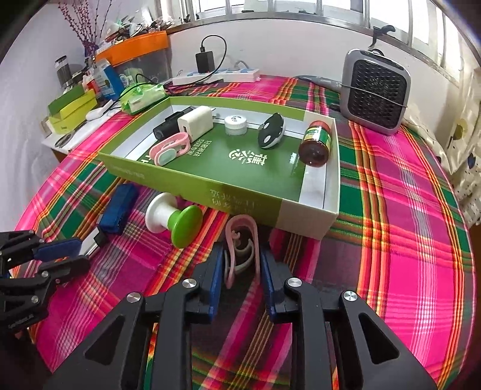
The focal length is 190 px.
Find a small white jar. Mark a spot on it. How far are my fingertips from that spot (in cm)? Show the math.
Where the fingertips would meet: at (240, 252), depth ~ 12.9 cm
Small white jar: at (236, 124), depth ~ 20.2 cm
Forward = object depth - fingertip depth = 20.2 - 12.9 = 7.3 cm
Right of the fingertips ~ -0.5 cm
Down from the fingertips ~ -12.6 cm
Distance = sqrt(forward**2 + right**2 + down**2) = sqrt(7.3**2 + (-0.5)**2 + (-12.6)**2) = 14.6 cm
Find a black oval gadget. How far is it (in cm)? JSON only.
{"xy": [270, 135], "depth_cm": 18.5}
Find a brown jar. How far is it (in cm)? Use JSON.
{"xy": [317, 142], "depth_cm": 15.7}
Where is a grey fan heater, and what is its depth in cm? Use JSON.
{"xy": [376, 90], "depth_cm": 18.4}
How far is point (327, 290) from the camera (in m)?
0.105
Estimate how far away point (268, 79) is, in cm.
42.3
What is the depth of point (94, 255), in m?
0.127
